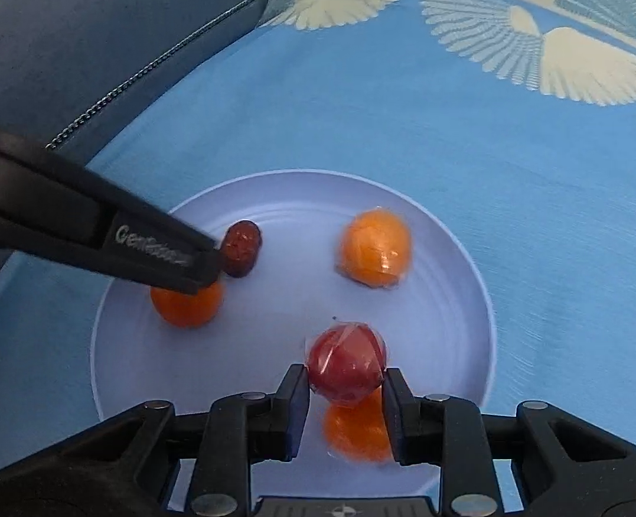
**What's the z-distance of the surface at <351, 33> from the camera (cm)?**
Somewhere near 41.6 cm.

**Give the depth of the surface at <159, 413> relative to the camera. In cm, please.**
It's 8.8 cm away.

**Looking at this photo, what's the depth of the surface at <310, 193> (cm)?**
Somewhere near 26.3 cm.

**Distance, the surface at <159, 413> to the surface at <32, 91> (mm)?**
It's about 279 mm.

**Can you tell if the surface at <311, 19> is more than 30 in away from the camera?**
No.

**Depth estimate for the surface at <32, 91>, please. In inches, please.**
Around 9.8 in.

